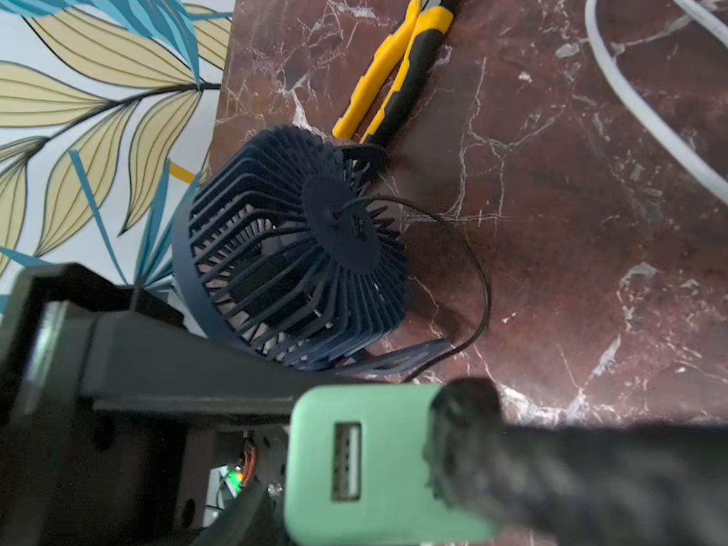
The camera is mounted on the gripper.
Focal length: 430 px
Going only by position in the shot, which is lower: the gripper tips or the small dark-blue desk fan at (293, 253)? In the shot, the gripper tips appear lower than the small dark-blue desk fan at (293, 253).
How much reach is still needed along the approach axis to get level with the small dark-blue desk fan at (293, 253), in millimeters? Something like 134mm.
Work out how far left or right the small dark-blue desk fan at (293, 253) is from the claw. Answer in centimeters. About 6.2cm left, I think.
